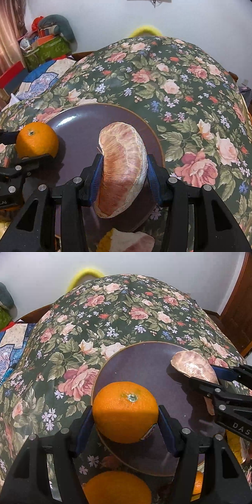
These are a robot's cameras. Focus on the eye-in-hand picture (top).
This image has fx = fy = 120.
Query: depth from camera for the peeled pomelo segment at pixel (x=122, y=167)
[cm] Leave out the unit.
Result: 9.9
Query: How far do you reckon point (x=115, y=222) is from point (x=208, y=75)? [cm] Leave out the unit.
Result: 37.3
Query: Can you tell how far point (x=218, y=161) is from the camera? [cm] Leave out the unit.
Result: 12.7
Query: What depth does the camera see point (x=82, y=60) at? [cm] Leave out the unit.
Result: 42.8
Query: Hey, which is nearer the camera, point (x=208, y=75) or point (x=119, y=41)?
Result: point (x=208, y=75)
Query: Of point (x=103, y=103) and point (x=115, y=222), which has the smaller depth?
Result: point (x=115, y=222)
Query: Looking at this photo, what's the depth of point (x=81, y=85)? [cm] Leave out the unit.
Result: 24.9
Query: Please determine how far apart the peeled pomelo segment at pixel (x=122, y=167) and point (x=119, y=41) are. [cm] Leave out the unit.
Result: 45.2
